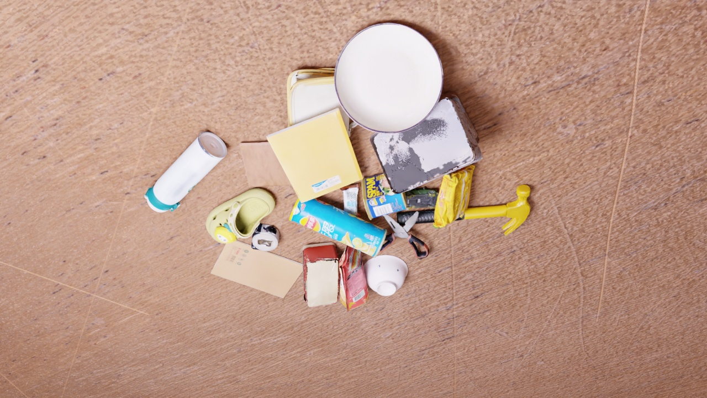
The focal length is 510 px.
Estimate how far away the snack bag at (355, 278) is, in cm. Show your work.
Edges: (347, 246), (350, 309)
True size ~ 15.4 cm
Apparent size = sqrt((350 - 347)**2 + (309 - 246)**2) = 63 px
Distance from the camera = focal length * true size / apparent size = 510 * 15.4 / 63 = 124.7 cm
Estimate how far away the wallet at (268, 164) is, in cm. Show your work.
Edges: (239, 143), (290, 185)
True size ~ 14.0 cm
Apparent size = sqrt((290 - 239)**2 + (185 - 143)**2) = 66 px
Distance from the camera = focal length * true size / apparent size = 510 * 14.0 / 66 = 108.2 cm
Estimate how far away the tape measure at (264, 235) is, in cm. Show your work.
Edges: (252, 237), (279, 237)
True size ~ 6.7 cm
Apparent size = 279 - 252 = 27 px
Distance from the camera = focal length * true size / apparent size = 510 * 6.7 / 27 = 126.6 cm
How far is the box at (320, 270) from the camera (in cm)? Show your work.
Edges: (319, 243), (321, 305)
True size ~ 15.6 cm
Apparent size = sqrt((321 - 319)**2 + (305 - 243)**2) = 62 px
Distance from the camera = focal length * true size / apparent size = 510 * 15.6 / 62 = 128.3 cm
